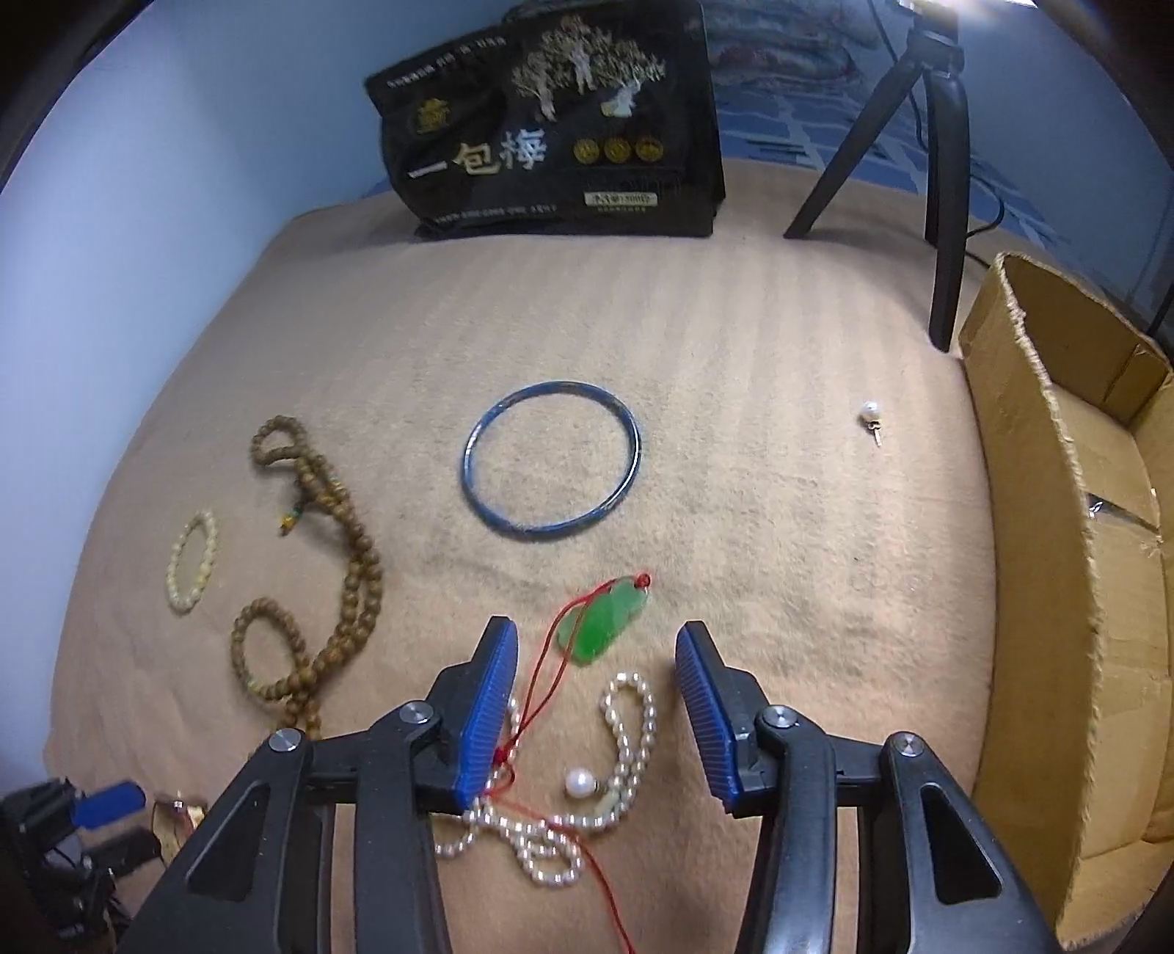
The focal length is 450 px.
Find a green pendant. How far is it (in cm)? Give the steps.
Position in the image: (613, 607)
Edge pixels: (574, 643), (635, 582)
Span in pixels = sqrt((635 - 574)**2 + (643 - 582)**2) = 86 px
Real span ~ 2.8 cm
Depth = focal length * real span / span in pixels = 450 * 2.8 / 86 = 14.7 cm
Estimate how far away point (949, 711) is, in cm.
10.2
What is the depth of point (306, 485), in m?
0.18
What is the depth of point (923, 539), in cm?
13.1
